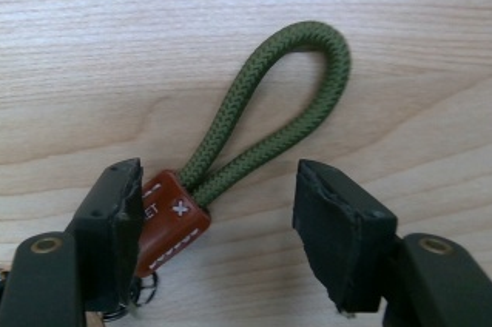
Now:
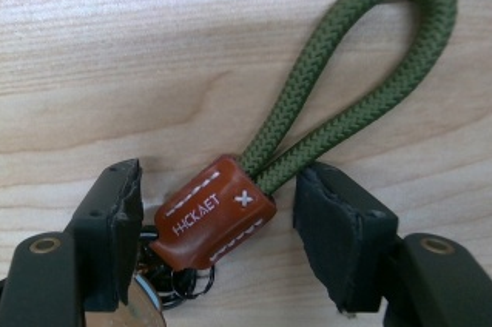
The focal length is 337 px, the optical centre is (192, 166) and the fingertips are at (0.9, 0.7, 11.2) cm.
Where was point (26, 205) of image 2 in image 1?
out of view
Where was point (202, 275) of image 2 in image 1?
[148, 284]
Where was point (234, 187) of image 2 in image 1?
[172, 198]
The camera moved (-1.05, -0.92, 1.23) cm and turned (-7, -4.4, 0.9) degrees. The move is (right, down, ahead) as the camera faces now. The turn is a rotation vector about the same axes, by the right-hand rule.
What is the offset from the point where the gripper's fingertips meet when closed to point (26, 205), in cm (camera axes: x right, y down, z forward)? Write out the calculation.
Same point in image 1: out of view, so can't triangulate
Estimated depth ≈ 11.9 cm
Right of the camera = (x - centre x) · depth / focal length = (26 - 192) · 11.9 / 337 = -5.9 cm
Down from the camera = (y - centre y) · depth / focal length = (205 - 166) · 11.9 / 337 = 1.4 cm
Offset = (right, down, depth) - fingertips = (-5.9, 1.4, 11.9) - (0.9, 0.7, 11.2) = (-6.8, 0.7, 0.7) cm
Between the fingers? no
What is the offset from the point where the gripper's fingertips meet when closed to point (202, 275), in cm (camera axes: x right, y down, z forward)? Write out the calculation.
Same point in image 1: (148, 284)
Lens distortion: small
With the camera's turn undone = (148, 284) rotated by (7, 4.4, -0.9) degrees = (177, 239)
Disparity in y = 239 - 275 = -36 px
Pixels from centre = 239 - 166 = 73 px
Depth = (focal length · move down - pixels from centre · move ahead) / disparity = (337 · (-0.92) - 73 · 1.23) / (-36) = (-310.04 - 89.79) / (-36) = -399.83 / (-36) = 11.1 cm
Right of the camera = (x - centre x) · depth / focal length = (202 - 192) · 11.1 / 337 = 0.3 cm
Down from the camera = (y - centre y) · depth / focal length = (275 - 166) · 11.1 / 337 = 3.6 cm
Offset = (right, down, depth) - fingertips = (0.3, 3.6, 11.1) - (0.9, 0.7, 11.2) = (-0.6, 2.9, -0.1) cm
Between the fingers? no
